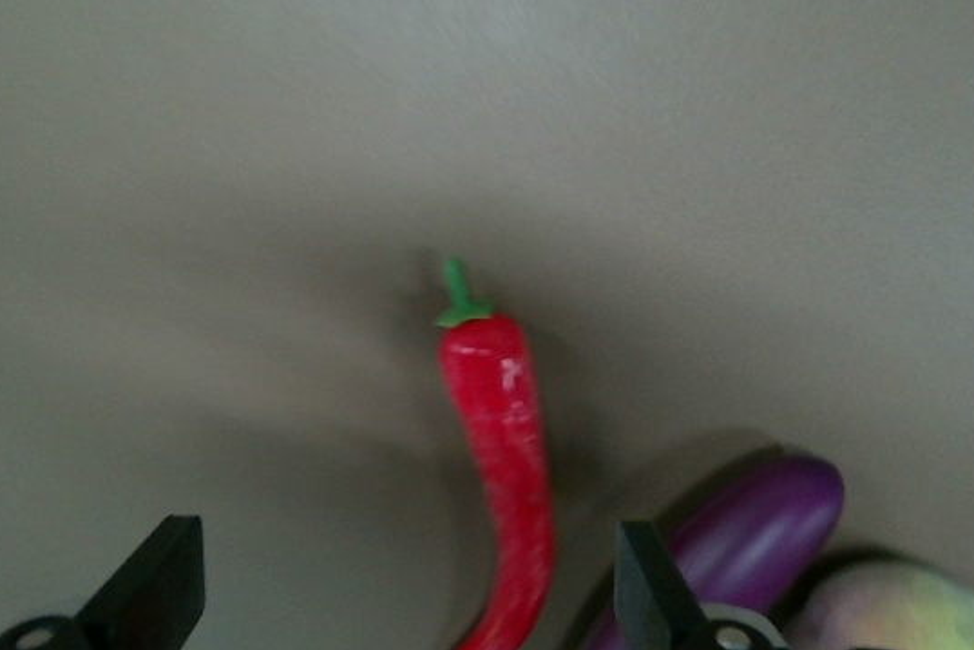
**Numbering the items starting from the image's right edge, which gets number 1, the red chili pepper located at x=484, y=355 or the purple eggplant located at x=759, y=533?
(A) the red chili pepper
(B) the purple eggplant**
B

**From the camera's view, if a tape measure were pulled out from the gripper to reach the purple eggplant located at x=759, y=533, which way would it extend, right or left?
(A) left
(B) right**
B

